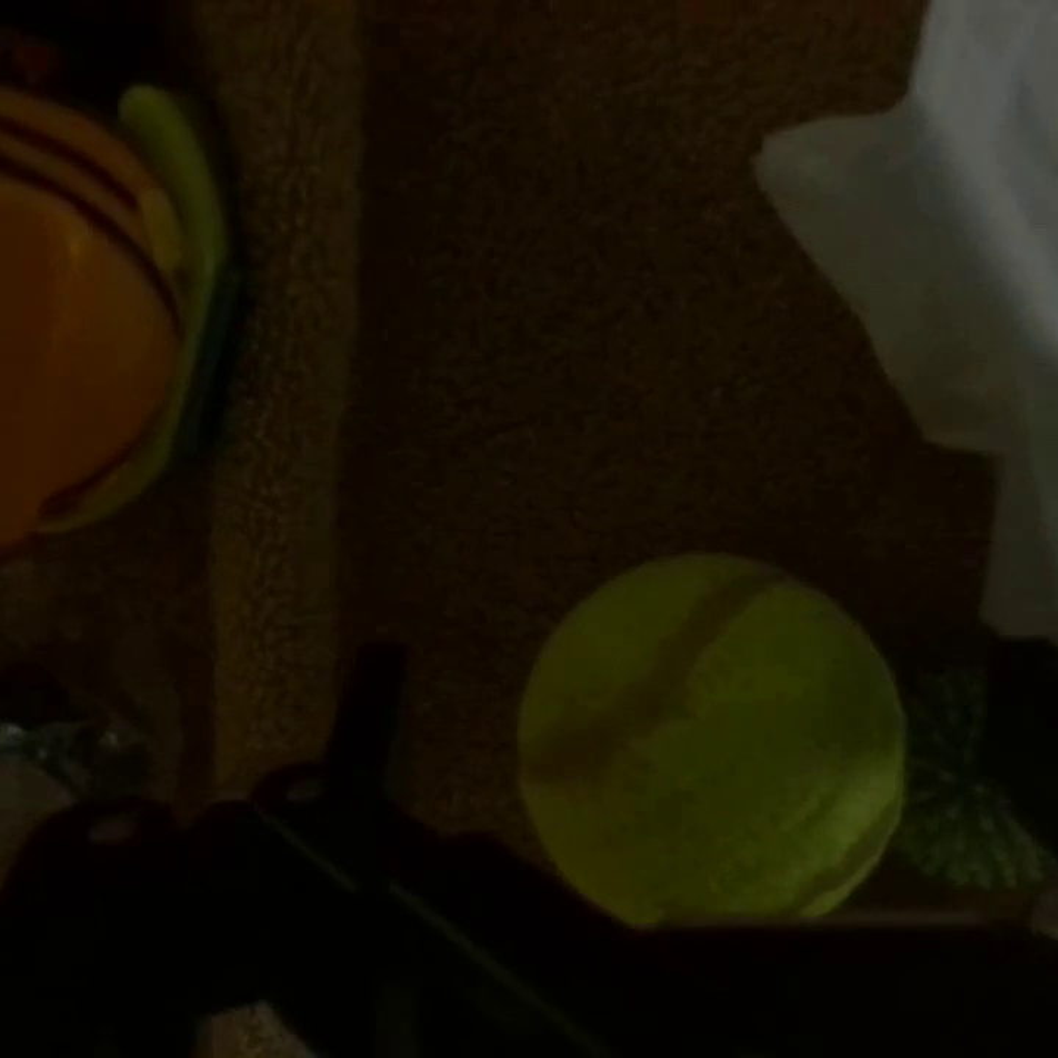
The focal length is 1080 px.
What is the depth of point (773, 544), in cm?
19.3
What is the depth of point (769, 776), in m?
0.15
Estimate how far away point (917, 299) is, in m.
0.13
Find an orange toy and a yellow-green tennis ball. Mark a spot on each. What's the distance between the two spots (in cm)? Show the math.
Orange toy: at (27, 438), depth ≈ 14.6 cm
Yellow-green tennis ball: at (711, 722), depth ≈ 15.3 cm
Offset across the image ≈ 10.2 cm
Depth offset = 15.3 - 14.6 = 0.7 cm
Distance = √(offset across the image² + depth offset²) = √(10.2² + 0.7²) = 10.2 cm
